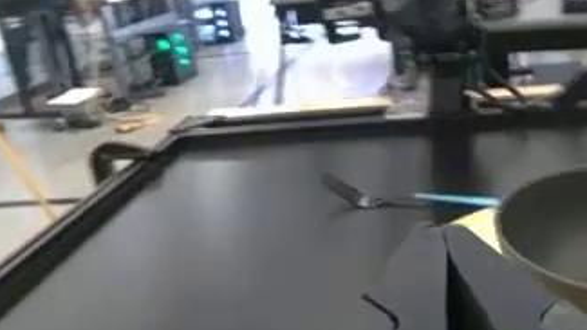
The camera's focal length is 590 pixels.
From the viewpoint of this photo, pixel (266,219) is 56.0 cm away.
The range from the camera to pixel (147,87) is 461.6 cm.
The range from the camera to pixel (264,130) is 77.5 cm.
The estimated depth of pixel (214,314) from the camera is 43.2 cm.
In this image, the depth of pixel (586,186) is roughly 37.5 cm.
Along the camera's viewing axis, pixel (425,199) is 53.6 cm out.
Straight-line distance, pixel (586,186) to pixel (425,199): 17.9 cm.
